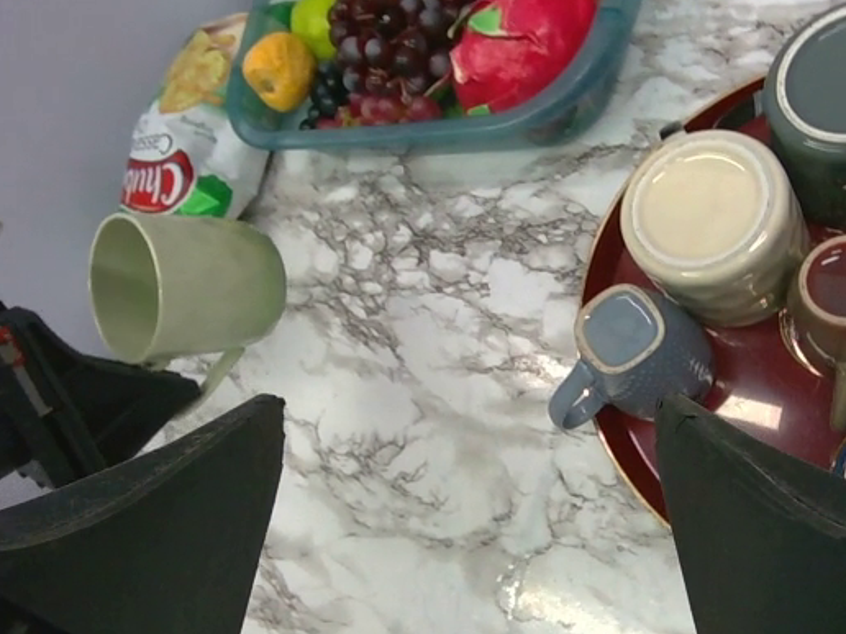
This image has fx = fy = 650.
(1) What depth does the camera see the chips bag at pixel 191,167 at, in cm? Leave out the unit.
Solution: 57.6
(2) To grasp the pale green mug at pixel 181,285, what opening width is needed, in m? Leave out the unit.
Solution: 0.114
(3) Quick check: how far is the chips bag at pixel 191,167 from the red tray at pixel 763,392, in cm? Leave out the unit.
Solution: 50.8
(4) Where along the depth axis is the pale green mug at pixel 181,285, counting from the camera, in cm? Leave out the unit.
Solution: 35.2
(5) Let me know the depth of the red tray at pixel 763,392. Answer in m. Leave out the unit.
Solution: 0.366
